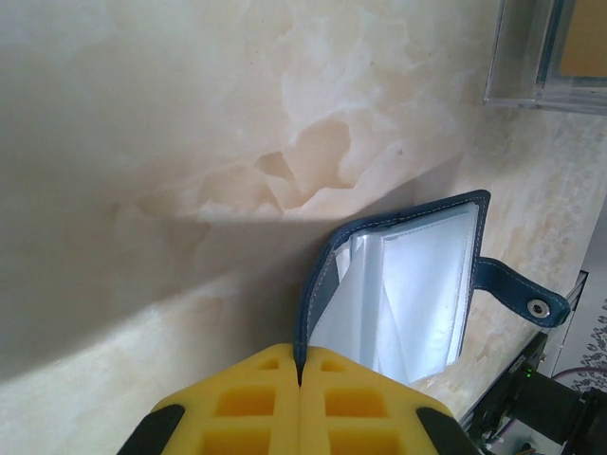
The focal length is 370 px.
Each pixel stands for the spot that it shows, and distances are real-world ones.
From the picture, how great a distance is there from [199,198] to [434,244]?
0.104 m

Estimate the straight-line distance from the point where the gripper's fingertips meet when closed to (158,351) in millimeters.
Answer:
43

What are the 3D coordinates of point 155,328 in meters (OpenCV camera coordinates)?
(-0.040, 0.027, 0.104)

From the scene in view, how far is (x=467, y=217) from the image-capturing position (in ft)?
0.542

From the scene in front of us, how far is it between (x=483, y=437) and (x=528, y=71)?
0.411 m

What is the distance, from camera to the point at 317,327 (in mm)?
135

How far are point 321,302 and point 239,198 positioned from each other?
49mm

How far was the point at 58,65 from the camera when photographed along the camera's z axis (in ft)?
0.235

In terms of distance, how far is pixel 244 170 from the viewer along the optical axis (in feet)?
0.353

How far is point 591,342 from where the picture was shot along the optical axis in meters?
0.654

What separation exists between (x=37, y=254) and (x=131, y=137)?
0.106 ft

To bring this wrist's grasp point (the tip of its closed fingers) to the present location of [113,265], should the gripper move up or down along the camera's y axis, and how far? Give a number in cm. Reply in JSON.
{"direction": "up", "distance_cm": 2.6}

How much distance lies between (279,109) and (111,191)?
0.170 feet

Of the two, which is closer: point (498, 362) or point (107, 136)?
point (107, 136)

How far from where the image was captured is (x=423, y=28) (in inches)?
5.59

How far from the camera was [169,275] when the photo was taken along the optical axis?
0.102 m

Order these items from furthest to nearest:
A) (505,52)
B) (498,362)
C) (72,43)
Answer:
(498,362)
(505,52)
(72,43)

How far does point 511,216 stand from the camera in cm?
27.8

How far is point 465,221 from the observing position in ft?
0.541

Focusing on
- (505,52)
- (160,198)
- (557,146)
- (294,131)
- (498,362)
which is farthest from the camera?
(498,362)

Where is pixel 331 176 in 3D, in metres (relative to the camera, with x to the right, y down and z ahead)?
(0.012, -0.019, 0.133)

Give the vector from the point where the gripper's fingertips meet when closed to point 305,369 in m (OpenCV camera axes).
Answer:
(0.001, -0.005, -0.016)

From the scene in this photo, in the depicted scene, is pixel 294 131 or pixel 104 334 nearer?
pixel 104 334

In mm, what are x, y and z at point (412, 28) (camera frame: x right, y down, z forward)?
(43, -75, 138)

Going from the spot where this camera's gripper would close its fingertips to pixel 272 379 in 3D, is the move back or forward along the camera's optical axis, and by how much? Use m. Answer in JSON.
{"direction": "back", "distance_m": 0.020}

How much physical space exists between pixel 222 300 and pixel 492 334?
0.314 metres

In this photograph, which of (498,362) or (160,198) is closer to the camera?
(160,198)
